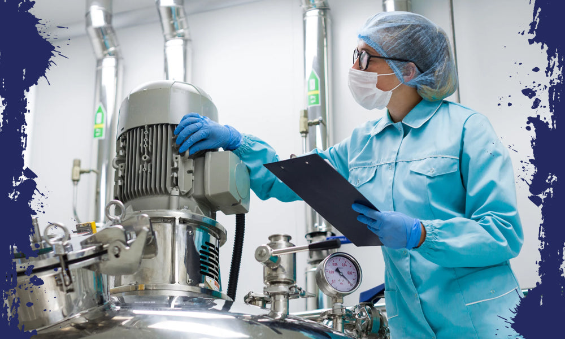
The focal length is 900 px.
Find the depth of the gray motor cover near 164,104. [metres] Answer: 2.04 metres
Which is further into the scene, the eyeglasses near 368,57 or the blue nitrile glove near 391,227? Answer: The eyeglasses
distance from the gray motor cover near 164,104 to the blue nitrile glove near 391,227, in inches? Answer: 23 inches
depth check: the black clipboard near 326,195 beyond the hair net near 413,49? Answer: No
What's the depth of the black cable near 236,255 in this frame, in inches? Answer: 84 inches
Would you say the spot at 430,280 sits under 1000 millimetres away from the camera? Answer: No
